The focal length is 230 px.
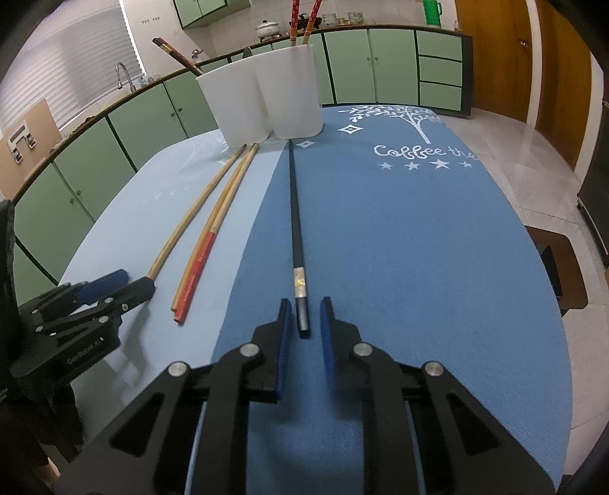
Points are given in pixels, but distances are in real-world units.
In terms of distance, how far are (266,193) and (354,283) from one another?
12.3 cm

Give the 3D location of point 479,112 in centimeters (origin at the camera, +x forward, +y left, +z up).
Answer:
(151.8, -171.7, 134.6)

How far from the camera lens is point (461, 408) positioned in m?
0.046

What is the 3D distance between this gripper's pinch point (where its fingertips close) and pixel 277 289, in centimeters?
2.5

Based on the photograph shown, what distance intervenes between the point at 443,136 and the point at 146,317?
0.366 meters

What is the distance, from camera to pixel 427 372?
0.201ft

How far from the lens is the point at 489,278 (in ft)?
0.368

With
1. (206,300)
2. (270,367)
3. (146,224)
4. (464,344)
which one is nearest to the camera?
(270,367)

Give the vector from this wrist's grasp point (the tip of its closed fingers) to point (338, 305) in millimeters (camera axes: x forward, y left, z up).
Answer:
(-2, -17, 5)

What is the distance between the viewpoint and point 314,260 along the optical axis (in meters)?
0.150

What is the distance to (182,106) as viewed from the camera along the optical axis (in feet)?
4.368

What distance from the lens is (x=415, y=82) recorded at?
53.93 inches

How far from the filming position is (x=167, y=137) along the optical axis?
130.6 cm

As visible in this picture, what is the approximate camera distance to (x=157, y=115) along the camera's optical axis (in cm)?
117.0

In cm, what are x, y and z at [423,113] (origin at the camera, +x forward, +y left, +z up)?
(28.7, -18.4, 21.2)

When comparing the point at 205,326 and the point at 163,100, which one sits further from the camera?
the point at 163,100

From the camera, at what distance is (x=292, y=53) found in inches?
7.45

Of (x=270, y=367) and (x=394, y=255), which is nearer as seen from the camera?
(x=270, y=367)

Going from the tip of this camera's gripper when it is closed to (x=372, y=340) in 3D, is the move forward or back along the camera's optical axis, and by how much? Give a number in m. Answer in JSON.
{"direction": "back", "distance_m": 0.019}

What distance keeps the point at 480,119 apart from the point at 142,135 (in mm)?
2702

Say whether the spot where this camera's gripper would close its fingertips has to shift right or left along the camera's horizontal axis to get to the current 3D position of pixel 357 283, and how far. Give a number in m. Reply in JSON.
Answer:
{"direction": "right", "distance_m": 0.029}

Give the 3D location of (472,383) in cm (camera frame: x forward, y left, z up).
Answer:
(8.0, -8.4, -6.7)

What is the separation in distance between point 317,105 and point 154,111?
61.46 inches

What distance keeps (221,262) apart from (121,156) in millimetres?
1511

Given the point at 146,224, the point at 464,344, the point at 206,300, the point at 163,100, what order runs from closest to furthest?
the point at 464,344 < the point at 206,300 < the point at 146,224 < the point at 163,100

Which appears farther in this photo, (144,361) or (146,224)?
(146,224)

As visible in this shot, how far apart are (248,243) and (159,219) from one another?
143 mm
